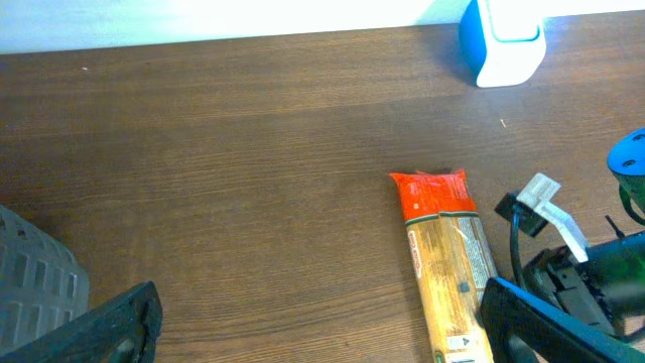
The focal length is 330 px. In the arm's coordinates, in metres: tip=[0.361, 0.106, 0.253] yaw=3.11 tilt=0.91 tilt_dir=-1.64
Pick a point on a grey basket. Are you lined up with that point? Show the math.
Grey basket: pixel (43, 278)
Going straight down, the gripper lands at: (309, 330)
Offset right in the image ≈ -0.213 m
Offset up in the image ≈ 0.031 m
Image right, in the arm's axes = (cos(yaw), sin(yaw)) = (cos(3.11), sin(3.11)) = (-1.000, 0.032)
Image up, in the arm's axes = (-sin(yaw), cos(yaw)) = (-0.032, -1.000)
Move = offset right × image right + offset up × image up = -0.213 × (-1.000, 0.032) + 0.031 × (-0.032, -1.000) = (0.212, -0.038) m
New position = tip + move = (0.361, 0.106) + (0.212, -0.038) = (0.573, 0.068) m
Length of the move = √(0.212² + (-0.038)²) = 0.215 m
Lined up (within 0.02 m)? 0.215 ≥ 0.02, so no
